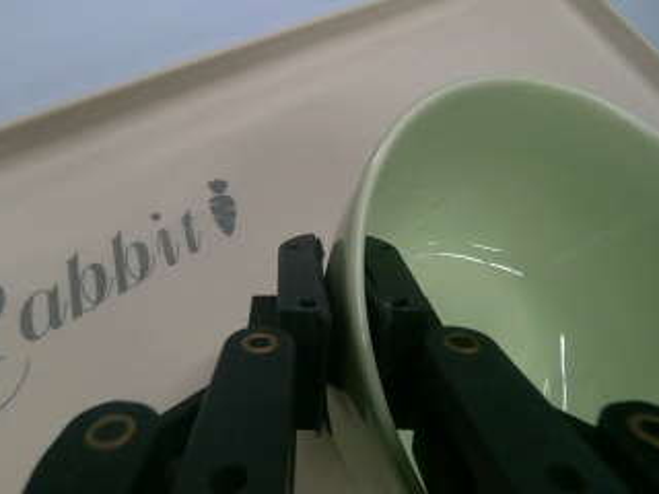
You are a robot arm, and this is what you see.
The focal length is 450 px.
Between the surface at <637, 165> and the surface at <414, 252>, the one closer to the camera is the surface at <637, 165>.
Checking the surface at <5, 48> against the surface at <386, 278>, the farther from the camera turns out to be the surface at <5, 48>.
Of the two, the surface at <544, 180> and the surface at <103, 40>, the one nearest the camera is the surface at <544, 180>.
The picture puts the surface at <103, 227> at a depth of 12.7 centimeters.
